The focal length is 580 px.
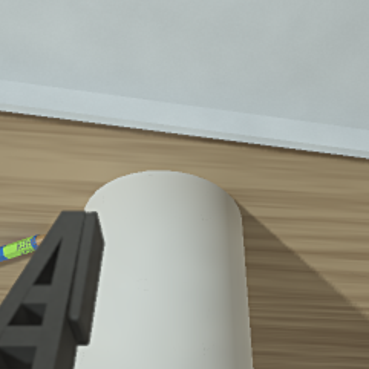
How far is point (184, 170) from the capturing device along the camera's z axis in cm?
26.4

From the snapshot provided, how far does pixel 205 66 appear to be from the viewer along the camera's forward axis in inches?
8.55

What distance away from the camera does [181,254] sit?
0.236 metres

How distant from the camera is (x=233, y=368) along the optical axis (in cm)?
21.8

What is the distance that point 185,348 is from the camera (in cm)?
21.0
